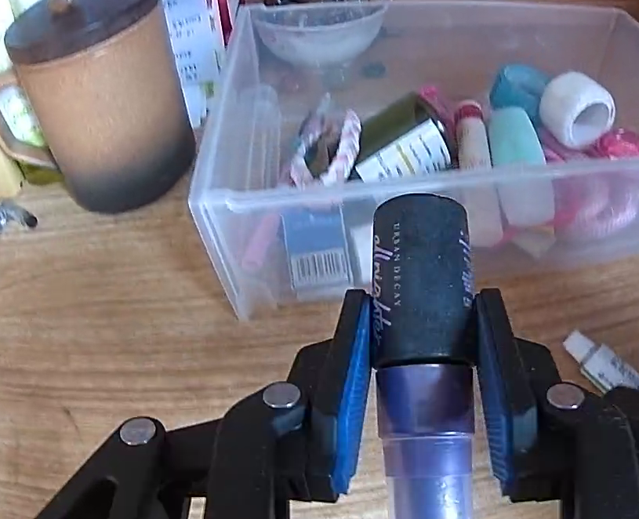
(1) Guess how far the spot at (557, 183) is from the lens.
Solution: 161 mm
(2) Give the depth of the spot at (41, 329) relative to the camera.
Solution: 222 mm
(3) What depth does the camera see the spot at (79, 405) at?
Solution: 196 mm
